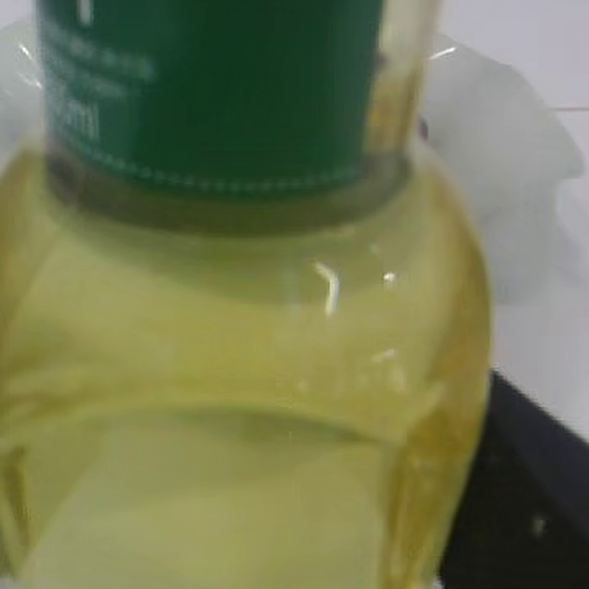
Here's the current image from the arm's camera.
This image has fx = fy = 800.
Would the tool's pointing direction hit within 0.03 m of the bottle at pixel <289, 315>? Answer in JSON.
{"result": false}
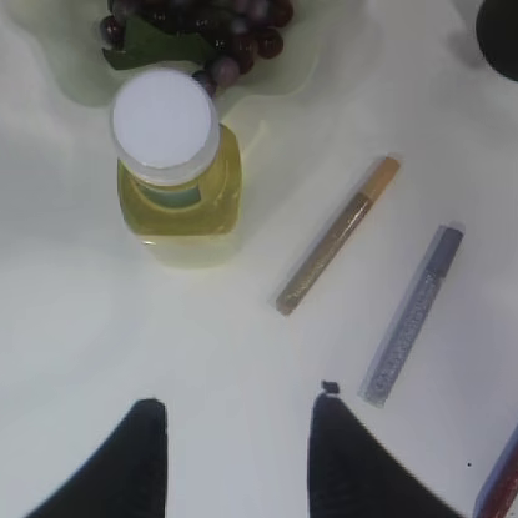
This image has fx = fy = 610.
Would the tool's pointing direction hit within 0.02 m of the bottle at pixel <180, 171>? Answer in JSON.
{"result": false}
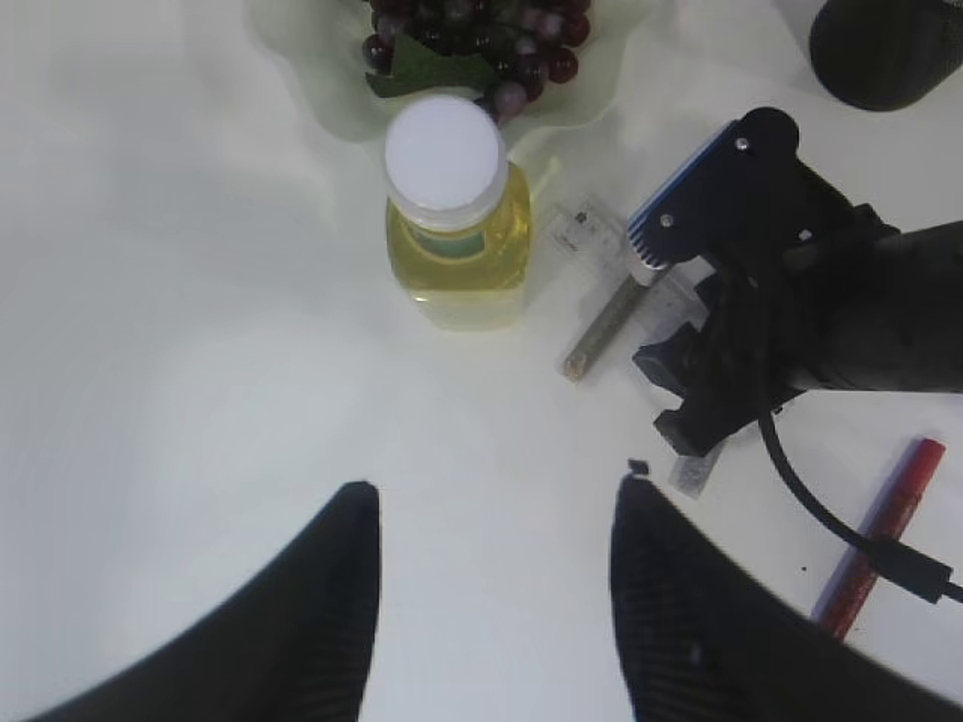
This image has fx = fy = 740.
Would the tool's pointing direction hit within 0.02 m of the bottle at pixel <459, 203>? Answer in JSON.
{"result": false}
